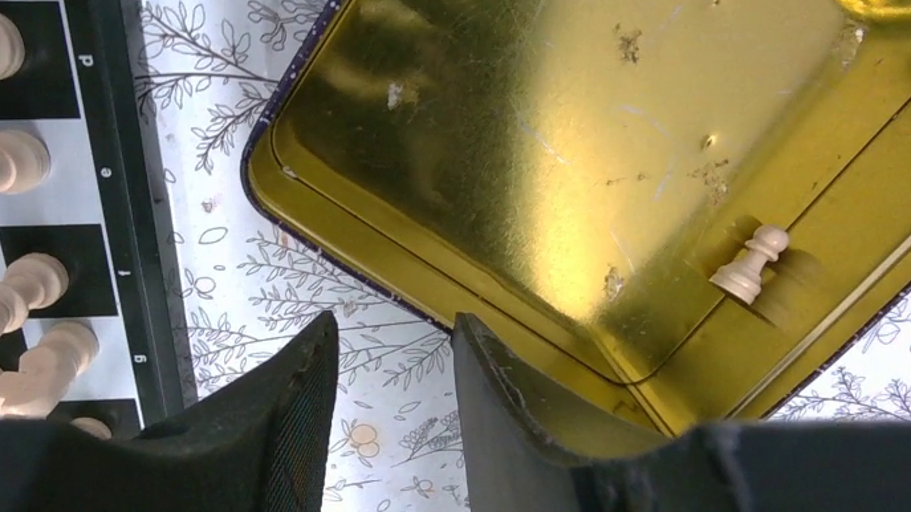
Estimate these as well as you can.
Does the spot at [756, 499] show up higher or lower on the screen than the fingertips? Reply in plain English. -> The spot at [756, 499] is lower in the picture.
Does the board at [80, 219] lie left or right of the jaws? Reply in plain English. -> The board at [80, 219]? left.
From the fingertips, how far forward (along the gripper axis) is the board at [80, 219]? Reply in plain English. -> About 1.5 inches along the axis.
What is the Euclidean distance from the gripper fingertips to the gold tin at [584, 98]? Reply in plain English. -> 3.8 inches away.
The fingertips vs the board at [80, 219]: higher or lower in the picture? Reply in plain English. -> In the picture, the fingertips appear lower than the board at [80, 219].
